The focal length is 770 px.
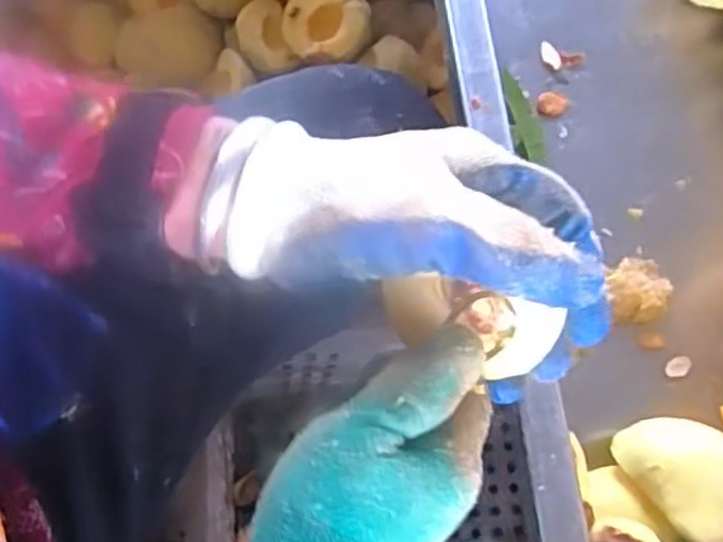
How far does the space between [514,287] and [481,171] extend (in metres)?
0.04

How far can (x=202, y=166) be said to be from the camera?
10.30 inches

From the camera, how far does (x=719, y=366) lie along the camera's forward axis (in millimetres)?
407

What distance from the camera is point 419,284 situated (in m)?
0.28

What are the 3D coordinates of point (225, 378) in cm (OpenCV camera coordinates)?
(-7.6, 5.9, 41.5)

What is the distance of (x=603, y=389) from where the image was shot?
1.332 feet

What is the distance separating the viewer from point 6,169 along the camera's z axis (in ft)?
0.86

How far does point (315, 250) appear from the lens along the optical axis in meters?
0.26

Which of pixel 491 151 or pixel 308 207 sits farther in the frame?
pixel 491 151

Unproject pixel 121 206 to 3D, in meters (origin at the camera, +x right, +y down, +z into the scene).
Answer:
(-0.086, -0.023, 0.268)

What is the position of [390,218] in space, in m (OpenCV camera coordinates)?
(0.008, -0.016, 0.244)

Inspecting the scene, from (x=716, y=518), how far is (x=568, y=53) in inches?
10.13

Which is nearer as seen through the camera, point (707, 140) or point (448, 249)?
point (448, 249)

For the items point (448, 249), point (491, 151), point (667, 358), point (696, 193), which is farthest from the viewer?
point (696, 193)

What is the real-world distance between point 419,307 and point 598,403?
0.538 ft

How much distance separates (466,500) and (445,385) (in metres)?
0.04

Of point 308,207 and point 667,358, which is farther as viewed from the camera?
point 667,358

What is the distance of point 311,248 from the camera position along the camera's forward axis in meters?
0.26

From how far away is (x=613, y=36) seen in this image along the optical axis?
0.47 meters

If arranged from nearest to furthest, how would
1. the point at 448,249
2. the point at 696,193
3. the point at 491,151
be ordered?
the point at 448,249 → the point at 491,151 → the point at 696,193

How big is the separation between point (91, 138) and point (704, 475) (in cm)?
28.6

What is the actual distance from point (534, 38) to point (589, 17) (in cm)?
4.3

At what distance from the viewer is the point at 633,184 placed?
43.5 cm
